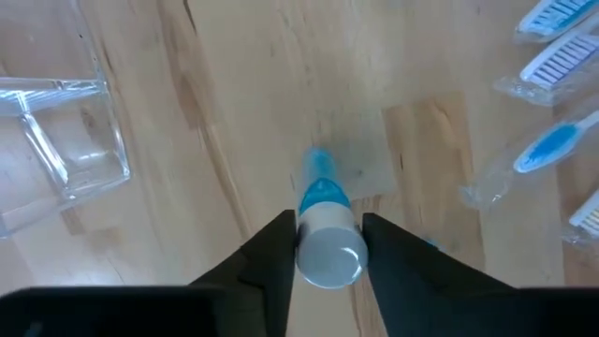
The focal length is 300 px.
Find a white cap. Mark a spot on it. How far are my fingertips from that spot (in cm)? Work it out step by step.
Where the fingertips would meet: at (330, 224), depth ≈ 11.0 cm
White cap: at (331, 249), depth ≈ 9.1 cm
Ahead = object depth - fingertip depth = 9.1 - 11.0 = -1.9 cm
Right of the fingertips ≈ -0.1 cm
Down from the fingertips ≈ 0.4 cm
Straight-line distance = sqrt(ahead^2 + right^2 + down^2) = sqrt((-1.9)^2 + (-0.1)^2 + 0.4^2) = 1.9 cm
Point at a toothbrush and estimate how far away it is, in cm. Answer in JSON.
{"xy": [556, 143], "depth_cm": 15.1}
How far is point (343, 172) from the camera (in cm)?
17.7
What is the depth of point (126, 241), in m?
0.201
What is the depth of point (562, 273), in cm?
18.2
